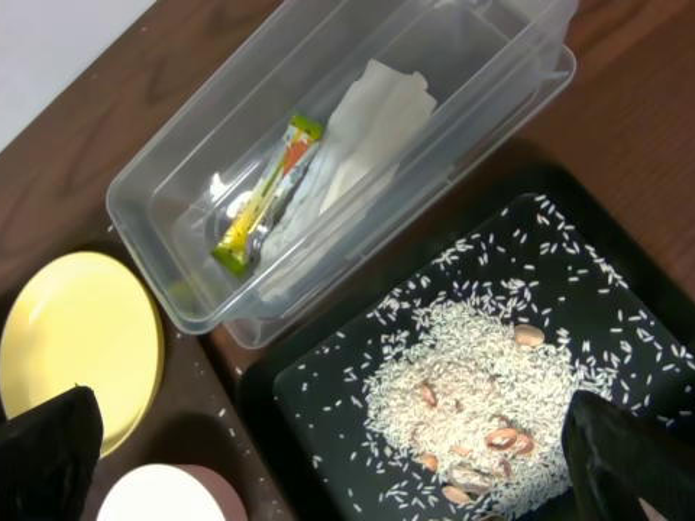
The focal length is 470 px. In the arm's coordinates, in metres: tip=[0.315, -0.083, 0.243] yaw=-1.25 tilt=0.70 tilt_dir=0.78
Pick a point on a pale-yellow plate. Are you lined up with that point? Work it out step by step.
Pale-yellow plate: at (80, 335)
Where the gripper would land if lowered vertically: (452, 373)
Offset right in the image: about -0.336 m
Offset up in the image: about 0.025 m
Image right, in the arm's axes = (cos(yaw), sin(yaw)) = (cos(-1.25), sin(-1.25)) = (0.315, -0.949)
Image up, in the arm's axes = (-sin(yaw), cos(yaw)) = (0.949, 0.315)
Move = offset right * image right + offset up * image up = -0.336 * (0.315, -0.949) + 0.025 * (0.949, 0.315) = (-0.082, 0.327) m
New position = tip + move = (0.315, -0.083) + (-0.082, 0.327) = (0.233, 0.244) m
Distance to move = sqrt((-0.082)^2 + 0.327^2) = 0.337 m
Lined up (within 0.02 m)? 0.337 >= 0.02, so no
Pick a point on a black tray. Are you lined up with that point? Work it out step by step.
Black tray: at (296, 431)
Where the gripper would land if lowered vertically: (452, 373)
Offset right in the image: about -0.118 m
Offset up in the image: about -0.046 m
Image right, in the arm's axes = (cos(yaw), sin(yaw)) = (cos(-1.25), sin(-1.25)) = (0.315, -0.949)
Image up, in the arm's axes = (-sin(yaw), cos(yaw)) = (0.949, 0.315)
Move = offset right * image right + offset up * image up = -0.118 * (0.315, -0.949) + (-0.046) * (0.949, 0.315) = (-0.081, 0.097) m
New position = tip + move = (0.315, -0.083) + (-0.081, 0.097) = (0.234, 0.014) m
Distance to move = sqrt((-0.081)^2 + 0.097^2) = 0.126 m
Lined up (within 0.02 m)? 0.126 >= 0.02, so no
